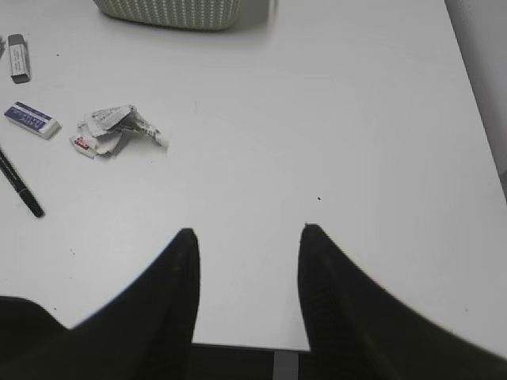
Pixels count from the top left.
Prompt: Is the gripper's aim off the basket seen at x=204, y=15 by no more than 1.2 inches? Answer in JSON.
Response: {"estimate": false}

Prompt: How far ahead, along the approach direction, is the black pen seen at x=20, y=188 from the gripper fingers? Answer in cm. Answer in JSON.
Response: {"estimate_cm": 21.0}

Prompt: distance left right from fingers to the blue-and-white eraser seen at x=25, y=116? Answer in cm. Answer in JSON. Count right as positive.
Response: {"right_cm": -21.0}

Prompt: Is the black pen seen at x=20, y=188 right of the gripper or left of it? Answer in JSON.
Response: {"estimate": "left"}

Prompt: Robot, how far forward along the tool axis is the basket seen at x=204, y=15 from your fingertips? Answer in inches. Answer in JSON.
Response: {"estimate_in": 14.9}

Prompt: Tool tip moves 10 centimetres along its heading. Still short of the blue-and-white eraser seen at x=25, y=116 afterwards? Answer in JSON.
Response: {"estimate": true}

